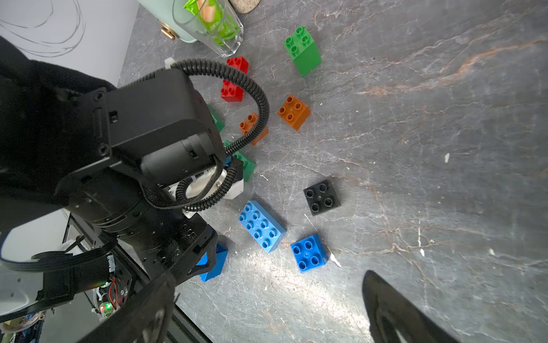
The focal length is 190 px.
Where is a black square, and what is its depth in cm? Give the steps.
Location: (320, 194)
Edges: (307, 202), (335, 192)
Span in pixels = √((335 − 307)² + (202 − 192)²) = 30 px
Physical span ≈ 3.4 cm
Distance = focal length × physical span ÷ span in pixels = 190 × 3.4 ÷ 30 = 21.5 cm
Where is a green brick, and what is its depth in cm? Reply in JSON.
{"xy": [299, 44], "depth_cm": 24.1}
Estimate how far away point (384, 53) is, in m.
0.228
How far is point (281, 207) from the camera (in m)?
0.266
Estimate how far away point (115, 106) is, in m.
0.118
